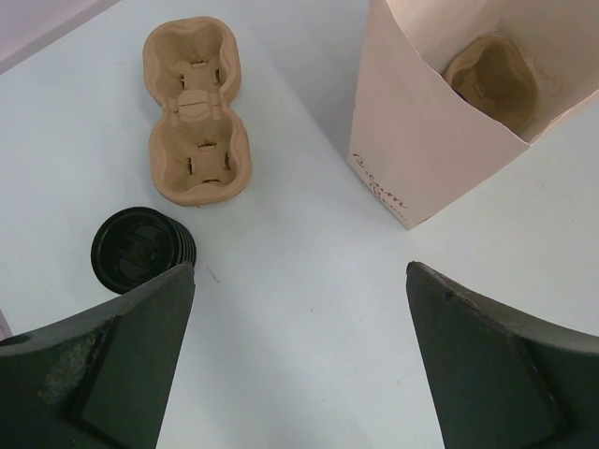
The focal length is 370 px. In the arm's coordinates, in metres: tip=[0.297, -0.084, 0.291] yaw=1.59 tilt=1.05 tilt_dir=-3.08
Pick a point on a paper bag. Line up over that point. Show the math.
Paper bag: at (412, 141)
Going straight down, the gripper lands at: (318, 283)
Error right in the image ≈ 0.072 m
Error up in the image ≈ 0.094 m
Image right, in the arm's axes = (cos(yaw), sin(yaw)) = (cos(1.59), sin(1.59)) = (-0.019, 1.000)
Image up, in the arm's axes = (-sin(yaw), cos(yaw)) = (-1.000, -0.019)
Move = error right × image right + error up × image up = 0.072 × (-0.019, 1.000) + 0.094 × (-1.000, -0.019) = (-0.095, 0.070) m
New position = tip + move = (0.297, -0.084) + (-0.095, 0.070) = (0.202, -0.014) m
Length of the move = √((-0.095)² + 0.070²) = 0.118 m
Lined up before the move (within 0.02 m)? 0.118 ≥ 0.02, so no
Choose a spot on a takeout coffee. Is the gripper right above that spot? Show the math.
Takeout coffee: at (141, 251)
Going straight down, the gripper lands at: (318, 283)
Error right in the image ≈ -0.182 m
Error up in the image ≈ 0.033 m
Image right, in the arm's axes = (cos(yaw), sin(yaw)) = (cos(1.59), sin(1.59)) = (-0.019, 1.000)
Image up, in the arm's axes = (-sin(yaw), cos(yaw)) = (-1.000, -0.019)
Move = error right × image right + error up × image up = -0.182 × (-0.019, 1.000) + 0.033 × (-1.000, -0.019) = (-0.030, -0.183) m
New position = tip + move = (0.297, -0.084) + (-0.030, -0.183) = (0.267, -0.267) m
Length of the move = √((-0.030)² + (-0.183)²) = 0.185 m
Lined up (within 0.02 m)? 0.185 ≥ 0.02, so no
